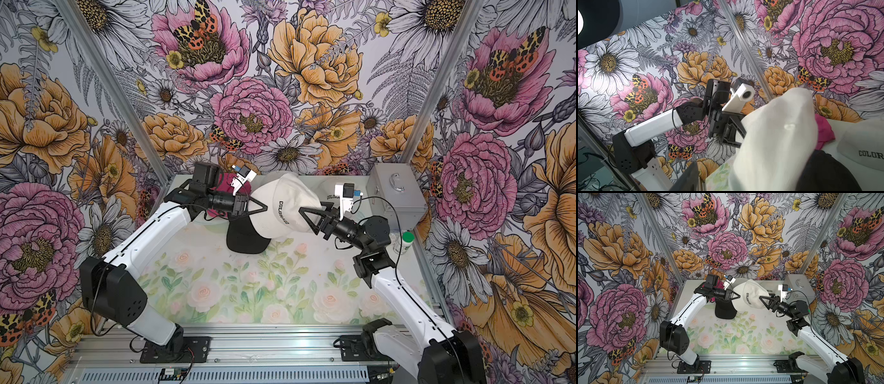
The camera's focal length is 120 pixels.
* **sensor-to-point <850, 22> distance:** 362mm
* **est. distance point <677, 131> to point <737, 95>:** 603mm
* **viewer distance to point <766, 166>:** 87mm
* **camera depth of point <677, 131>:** 708mm
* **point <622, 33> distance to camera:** 650mm
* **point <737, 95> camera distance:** 258mm
